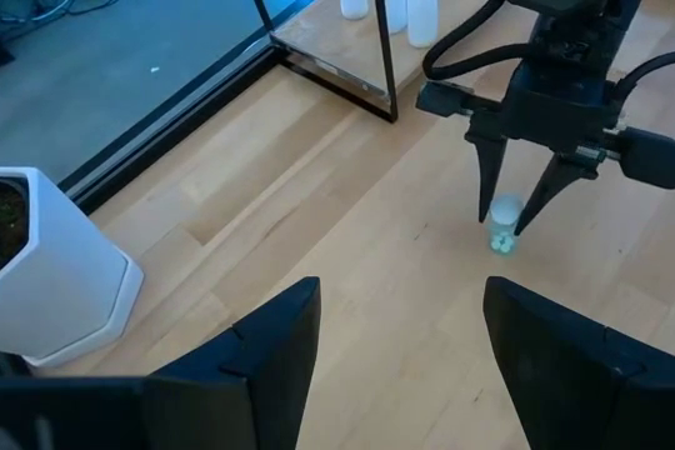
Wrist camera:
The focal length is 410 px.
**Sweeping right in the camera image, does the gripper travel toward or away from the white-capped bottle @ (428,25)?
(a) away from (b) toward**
b

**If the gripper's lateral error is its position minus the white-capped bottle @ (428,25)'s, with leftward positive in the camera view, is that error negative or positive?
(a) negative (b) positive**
b

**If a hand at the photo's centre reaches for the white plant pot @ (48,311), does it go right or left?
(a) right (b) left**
b

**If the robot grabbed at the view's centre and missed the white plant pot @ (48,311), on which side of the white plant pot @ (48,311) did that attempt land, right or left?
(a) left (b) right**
b

